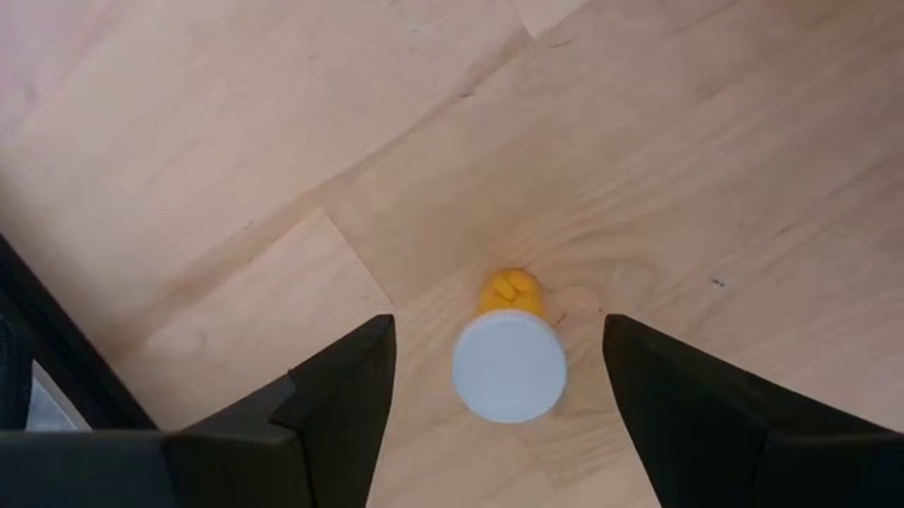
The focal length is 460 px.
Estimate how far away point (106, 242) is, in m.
0.181
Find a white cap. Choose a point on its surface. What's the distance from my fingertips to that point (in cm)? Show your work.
Where the fingertips would meet: pixel (498, 338), depth ~ 11.0 cm
White cap: pixel (510, 369), depth ~ 10.1 cm
Forward = object depth - fingertip depth = 10.1 - 11.0 = -0.9 cm
Right of the fingertips ~ 0.2 cm
Down from the fingertips ~ 0.5 cm
Total distance = sqrt(forward**2 + right**2 + down**2) = sqrt((-0.9)**2 + 0.2**2 + 0.5**2) = 1.0 cm
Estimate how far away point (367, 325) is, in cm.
10.0
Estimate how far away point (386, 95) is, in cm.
15.8
